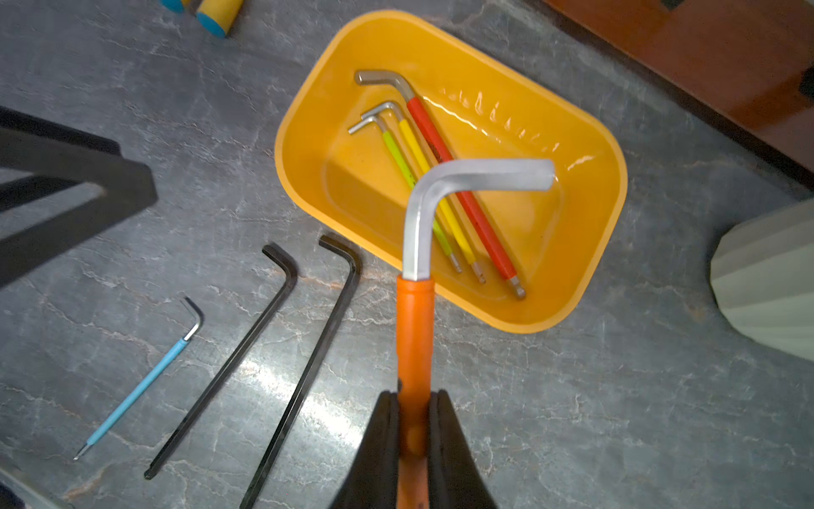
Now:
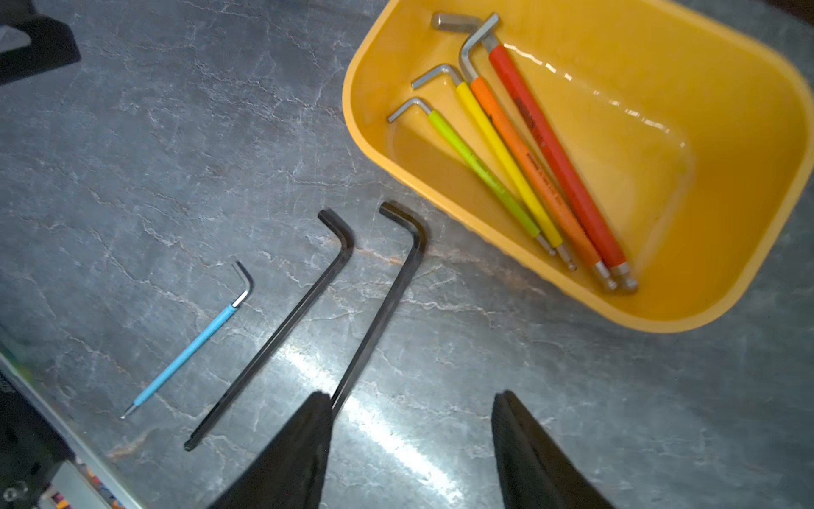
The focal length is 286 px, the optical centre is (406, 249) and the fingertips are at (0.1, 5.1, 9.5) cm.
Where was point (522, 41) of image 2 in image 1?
[433, 93]
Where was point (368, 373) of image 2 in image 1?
[317, 386]
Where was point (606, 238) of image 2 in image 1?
[501, 256]
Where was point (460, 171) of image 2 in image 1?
[387, 206]
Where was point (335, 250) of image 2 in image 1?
[280, 280]
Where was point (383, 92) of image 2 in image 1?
[316, 140]
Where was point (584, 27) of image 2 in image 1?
[475, 89]
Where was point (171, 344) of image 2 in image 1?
[122, 382]
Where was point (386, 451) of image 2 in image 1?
[337, 449]
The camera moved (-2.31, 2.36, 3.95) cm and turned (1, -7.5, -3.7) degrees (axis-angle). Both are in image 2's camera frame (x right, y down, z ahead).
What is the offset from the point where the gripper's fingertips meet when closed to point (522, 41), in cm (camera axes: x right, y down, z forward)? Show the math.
Match in image 1: (433, 93)
Lens distortion: small
Without the rotation = (433, 93) rotated by (-1, 7.5, 3.7) degrees = (481, 99)
Shift in y = 99 − 41 = 58 px
Pixels from centre = 99 − 249 = -150 px
Depth = (focal length × move down − pixels from centre × move ahead) / shift = (286 × 2.36 − (-150) × 3.95) / 58 = (674.96 − (-592.5)) / 58 = 1267.46 / 58 = 21.9 cm
Right of the camera ≈ 8.9 cm
Down from the camera ≈ -14.9 cm
Offset = (right, down, depth) − fingertips = (8.9, -14.9, 21.9) − (0.1, 5.1, 9.5) = (8.8, -20.0, 12.4) cm
Between the fingers? no
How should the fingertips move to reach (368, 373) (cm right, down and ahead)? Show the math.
Match in image 1: (317, 386)
Lens distortion: small
Without the rotation = (317, 386) rotated by (-1, 7.5, 3.7) degrees = (348, 383)
Shift in x = 348 − 368 = -20 px
Pixels from centre = 348 − 406 = -58 px
Depth = (focal length × move right − pixels from centre × move ahead) / shift = (286 × (-2.31) − (-58) × 3.95) / (-20) = (-660.66 − (-229.1)) / (-20) = -431.56 / (-20) = 21.6 cm
Right of the camera ≈ -2.9 cm
Down from the camera ≈ 8.8 cm
Offset = (right, down, depth) − fingertips = (-2.9, 8.8, 21.6) − (0.1, 5.1, 9.5) = (-3.0, 3.7, 12.1) cm
Between the fingers? no
